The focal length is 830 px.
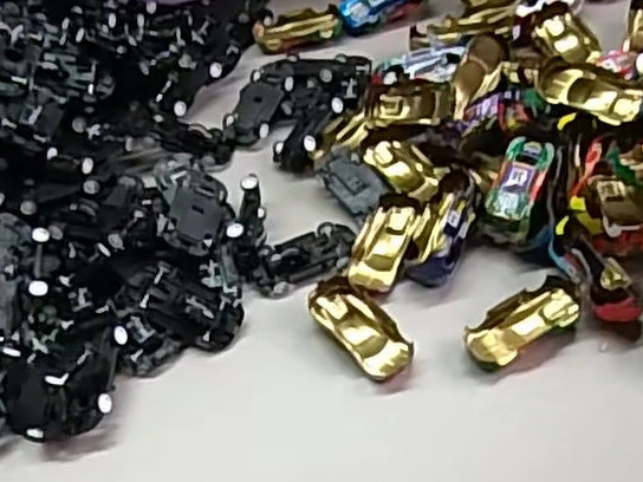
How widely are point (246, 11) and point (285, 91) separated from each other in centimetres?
9.9

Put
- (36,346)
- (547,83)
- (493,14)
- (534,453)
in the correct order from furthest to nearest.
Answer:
(493,14)
(547,83)
(36,346)
(534,453)

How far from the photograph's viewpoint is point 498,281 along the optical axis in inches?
17.93

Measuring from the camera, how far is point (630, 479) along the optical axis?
0.386 meters

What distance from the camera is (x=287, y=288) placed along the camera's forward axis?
46.8 cm

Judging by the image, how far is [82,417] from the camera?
0.417m

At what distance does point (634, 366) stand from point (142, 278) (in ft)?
0.862

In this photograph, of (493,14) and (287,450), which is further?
(493,14)

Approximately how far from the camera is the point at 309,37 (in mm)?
608

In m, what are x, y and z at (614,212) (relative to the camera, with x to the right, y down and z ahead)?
(0.164, -0.016, 0.458)

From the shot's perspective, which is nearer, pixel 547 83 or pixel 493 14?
pixel 547 83

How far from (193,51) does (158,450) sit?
293mm

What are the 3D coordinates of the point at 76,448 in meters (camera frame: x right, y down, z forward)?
(-0.123, 0.104, 0.421)

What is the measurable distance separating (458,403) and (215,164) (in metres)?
0.224

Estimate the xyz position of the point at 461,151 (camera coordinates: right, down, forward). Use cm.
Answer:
(8.6, -5.5, 50.7)

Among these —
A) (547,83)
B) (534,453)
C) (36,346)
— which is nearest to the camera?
(534,453)

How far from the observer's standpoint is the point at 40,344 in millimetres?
442

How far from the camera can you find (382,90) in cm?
53.2

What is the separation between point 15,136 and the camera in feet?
1.616

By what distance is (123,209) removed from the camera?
1.613 feet

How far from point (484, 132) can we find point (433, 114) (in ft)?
0.109

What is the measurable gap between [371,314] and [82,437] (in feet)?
0.528

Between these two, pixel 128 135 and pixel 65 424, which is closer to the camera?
pixel 65 424
